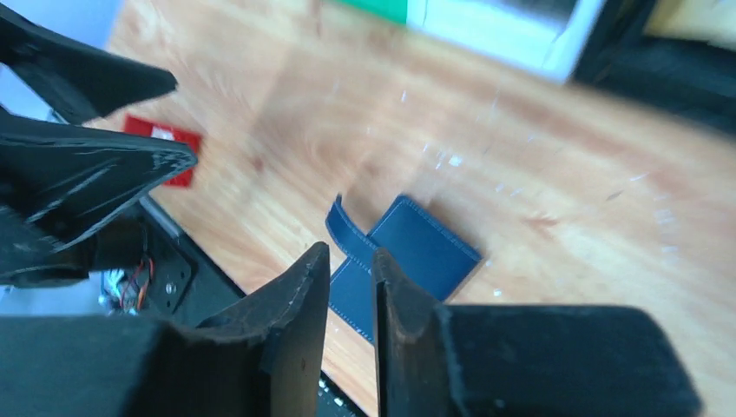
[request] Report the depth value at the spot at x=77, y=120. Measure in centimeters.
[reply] 25.3 cm
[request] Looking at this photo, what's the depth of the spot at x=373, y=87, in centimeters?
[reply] 31.8 cm
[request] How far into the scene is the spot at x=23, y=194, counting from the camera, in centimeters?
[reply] 17.2 cm
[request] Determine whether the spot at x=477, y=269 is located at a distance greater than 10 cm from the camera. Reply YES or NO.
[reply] YES
